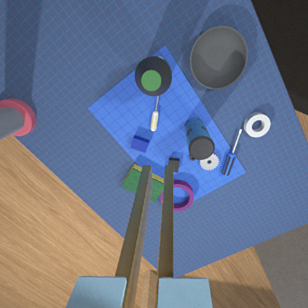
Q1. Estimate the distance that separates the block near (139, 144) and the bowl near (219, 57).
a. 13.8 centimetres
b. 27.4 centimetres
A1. b

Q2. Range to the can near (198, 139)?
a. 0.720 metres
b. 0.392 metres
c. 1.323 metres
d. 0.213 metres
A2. b

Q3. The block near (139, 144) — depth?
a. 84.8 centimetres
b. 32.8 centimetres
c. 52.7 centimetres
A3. c

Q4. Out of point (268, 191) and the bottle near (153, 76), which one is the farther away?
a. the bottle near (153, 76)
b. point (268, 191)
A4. b

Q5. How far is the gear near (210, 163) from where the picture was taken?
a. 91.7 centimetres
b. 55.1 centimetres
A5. b

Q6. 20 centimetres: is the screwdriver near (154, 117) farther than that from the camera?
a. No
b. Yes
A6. b

